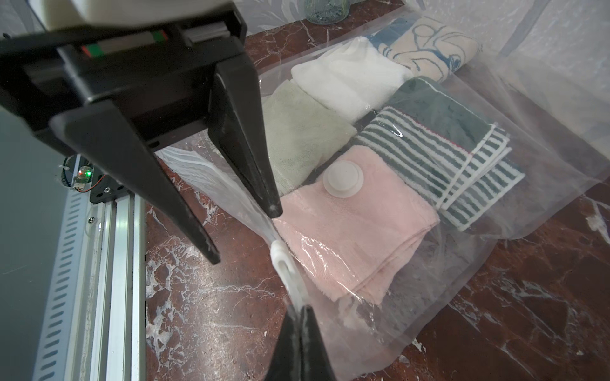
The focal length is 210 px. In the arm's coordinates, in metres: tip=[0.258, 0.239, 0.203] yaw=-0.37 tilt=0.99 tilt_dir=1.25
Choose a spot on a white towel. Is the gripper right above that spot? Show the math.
White towel: at (352, 78)
Going straight down, the gripper lands at: (312, 320)
Gap right in the picture ≈ 0.084 m
Gap up in the picture ≈ 0.368 m
Picture right, in the arm's axes = (cos(yaw), sin(yaw)) = (cos(-0.37), sin(-0.37)) = (0.932, -0.362)
Picture up, in the arm's axes = (-sin(yaw), cos(yaw)) = (0.362, 0.932)
Move = gap right × picture right + gap up × picture up = 0.084 × (0.932, -0.362) + 0.368 × (0.362, 0.932) = (0.212, 0.313) m
Goal = tip + move = (0.258, 0.239) + (0.212, 0.313) = (0.470, 0.552) m
Length of the move = √(0.212² + 0.313²) = 0.378 m
Lined up (within 0.02 m)? 0.378 ≥ 0.02, so no
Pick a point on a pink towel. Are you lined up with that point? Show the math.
Pink towel: at (352, 238)
Going straight down, the gripper lands at: (312, 320)
Gap right in the picture ≈ 0.052 m
Gap up in the picture ≈ 0.080 m
Picture right, in the arm's axes = (cos(yaw), sin(yaw)) = (cos(-0.37), sin(-0.37)) = (0.932, -0.362)
Picture up, in the arm's axes = (-sin(yaw), cos(yaw)) = (0.362, 0.932)
Move = gap right × picture right + gap up × picture up = 0.052 × (0.932, -0.362) + 0.080 × (0.362, 0.932) = (0.077, 0.056) m
Goal = tip + move = (0.258, 0.239) + (0.077, 0.056) = (0.335, 0.295) m
Length of the move = √(0.077² + 0.056²) = 0.095 m
Lined up (within 0.02 m)? 0.095 ≥ 0.02, so no
